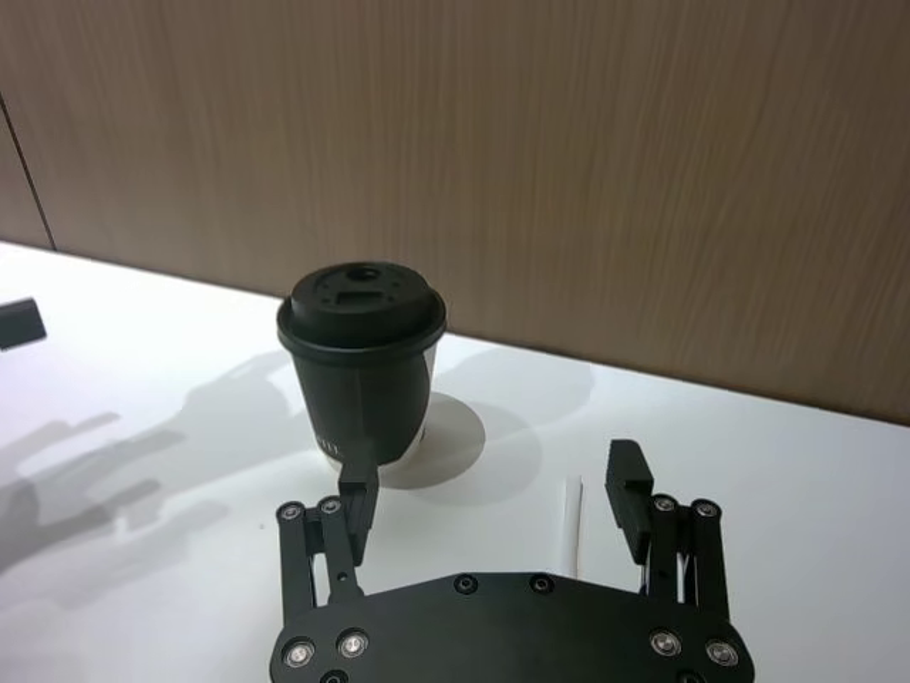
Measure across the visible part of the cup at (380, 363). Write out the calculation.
Real size ≈ 7.1 cm
Edge pixels: (292, 355), (431, 369)
Size in the image = √((431 - 292)² + (369 - 355)²) = 140 px
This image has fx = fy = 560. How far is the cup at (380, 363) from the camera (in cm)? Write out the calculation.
Depth = focal length × real size / size in the image = 560 × 7.1 / 140 = 28.4 cm
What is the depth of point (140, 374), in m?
0.44
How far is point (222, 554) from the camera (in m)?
0.29
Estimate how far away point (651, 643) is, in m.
0.10
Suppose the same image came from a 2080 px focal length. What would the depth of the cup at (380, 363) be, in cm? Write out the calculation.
Depth = focal length × real size / size in the image = 2080 × 7.1 / 140 = 105.5 cm
